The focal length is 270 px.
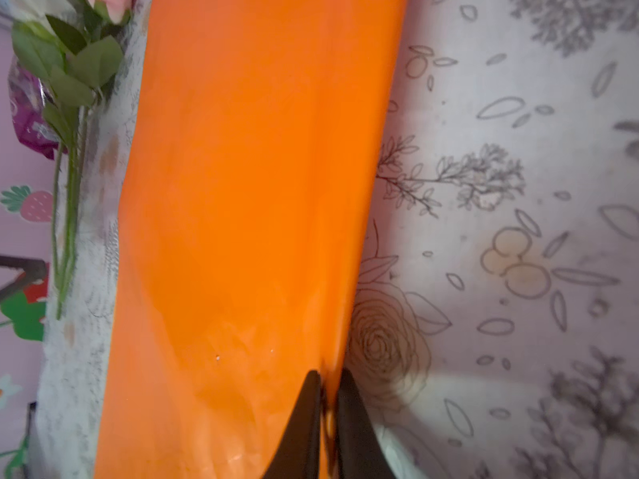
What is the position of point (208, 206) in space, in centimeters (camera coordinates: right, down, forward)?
(-6.2, -1.7, 15.3)

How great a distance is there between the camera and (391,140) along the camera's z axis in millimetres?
94

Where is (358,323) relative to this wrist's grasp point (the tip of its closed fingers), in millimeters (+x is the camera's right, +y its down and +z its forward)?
(12, -19, 5)

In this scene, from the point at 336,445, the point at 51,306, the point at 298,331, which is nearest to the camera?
the point at 336,445

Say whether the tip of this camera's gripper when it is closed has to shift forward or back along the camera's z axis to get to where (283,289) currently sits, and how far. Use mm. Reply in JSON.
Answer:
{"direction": "forward", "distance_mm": 21}

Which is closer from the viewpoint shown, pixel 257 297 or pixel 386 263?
pixel 386 263

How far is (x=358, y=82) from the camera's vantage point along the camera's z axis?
9.7 cm

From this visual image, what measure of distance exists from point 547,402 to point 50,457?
680 millimetres

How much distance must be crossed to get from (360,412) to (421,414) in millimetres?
25

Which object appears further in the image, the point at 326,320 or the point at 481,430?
the point at 326,320

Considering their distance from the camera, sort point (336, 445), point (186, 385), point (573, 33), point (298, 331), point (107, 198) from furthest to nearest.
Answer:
point (107, 198)
point (186, 385)
point (298, 331)
point (336, 445)
point (573, 33)

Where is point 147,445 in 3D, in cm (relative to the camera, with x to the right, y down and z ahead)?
(-12.2, 13.7, 19.9)

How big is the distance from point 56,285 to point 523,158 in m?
0.676

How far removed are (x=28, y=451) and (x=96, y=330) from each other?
1.683 feet

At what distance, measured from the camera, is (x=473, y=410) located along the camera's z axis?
0.076 meters

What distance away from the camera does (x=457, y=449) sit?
0.078m

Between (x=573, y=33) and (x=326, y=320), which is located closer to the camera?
(x=573, y=33)

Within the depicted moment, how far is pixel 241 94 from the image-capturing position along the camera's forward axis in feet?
0.450

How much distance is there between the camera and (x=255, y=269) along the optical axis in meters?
0.126

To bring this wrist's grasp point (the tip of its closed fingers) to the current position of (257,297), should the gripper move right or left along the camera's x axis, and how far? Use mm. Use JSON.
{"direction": "left", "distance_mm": 30}

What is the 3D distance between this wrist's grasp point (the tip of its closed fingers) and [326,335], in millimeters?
16

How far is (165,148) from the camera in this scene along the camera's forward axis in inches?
7.79

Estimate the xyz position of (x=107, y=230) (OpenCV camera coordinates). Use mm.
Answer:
(-244, -10, 318)

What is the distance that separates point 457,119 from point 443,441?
92 mm

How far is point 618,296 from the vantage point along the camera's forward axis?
0.059 m

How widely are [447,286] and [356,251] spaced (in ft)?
0.101

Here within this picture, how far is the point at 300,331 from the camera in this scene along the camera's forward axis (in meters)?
0.112
